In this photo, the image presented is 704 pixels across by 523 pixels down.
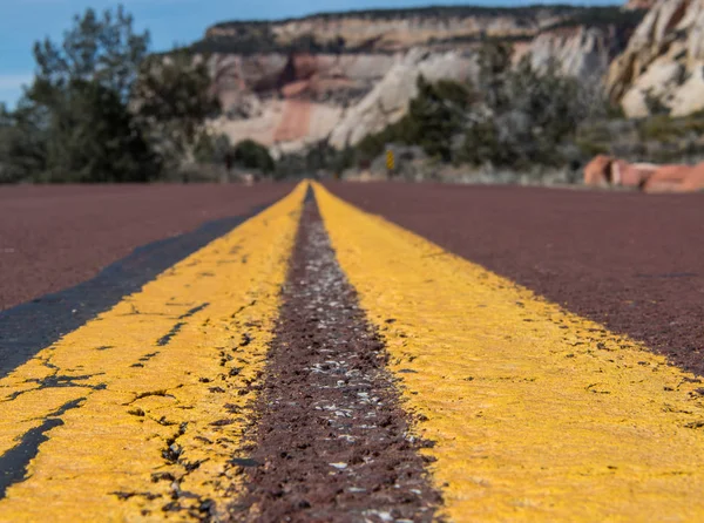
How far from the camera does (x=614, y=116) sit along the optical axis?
234 feet

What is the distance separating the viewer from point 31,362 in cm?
255

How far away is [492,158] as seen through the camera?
4028 centimetres

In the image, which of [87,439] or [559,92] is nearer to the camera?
[87,439]

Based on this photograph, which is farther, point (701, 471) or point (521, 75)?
point (521, 75)

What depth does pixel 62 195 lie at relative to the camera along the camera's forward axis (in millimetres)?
20891

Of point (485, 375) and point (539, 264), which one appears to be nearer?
point (485, 375)

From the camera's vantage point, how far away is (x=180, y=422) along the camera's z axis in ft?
6.22

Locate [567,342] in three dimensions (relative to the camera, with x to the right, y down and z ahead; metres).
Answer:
(0.76, 0.29, 2.76)

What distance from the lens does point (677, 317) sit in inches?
128

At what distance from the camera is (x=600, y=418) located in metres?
1.90

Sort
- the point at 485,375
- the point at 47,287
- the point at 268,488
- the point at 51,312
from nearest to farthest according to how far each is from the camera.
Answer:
1. the point at 268,488
2. the point at 485,375
3. the point at 51,312
4. the point at 47,287

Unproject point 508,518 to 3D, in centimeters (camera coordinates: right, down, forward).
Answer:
(27, 44, 136)

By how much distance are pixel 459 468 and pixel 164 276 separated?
3534 mm

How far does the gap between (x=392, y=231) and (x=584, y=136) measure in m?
40.0

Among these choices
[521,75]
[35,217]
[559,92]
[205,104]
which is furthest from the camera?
[205,104]

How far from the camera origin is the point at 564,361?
2.48 meters

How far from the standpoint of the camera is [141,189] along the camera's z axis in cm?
2848

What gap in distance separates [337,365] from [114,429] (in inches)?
31.2

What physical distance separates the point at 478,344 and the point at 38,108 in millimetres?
68207

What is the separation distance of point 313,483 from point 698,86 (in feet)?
241

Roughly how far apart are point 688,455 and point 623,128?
47.5 m

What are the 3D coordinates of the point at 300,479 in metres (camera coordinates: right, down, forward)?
(-0.10, 0.43, 1.55)
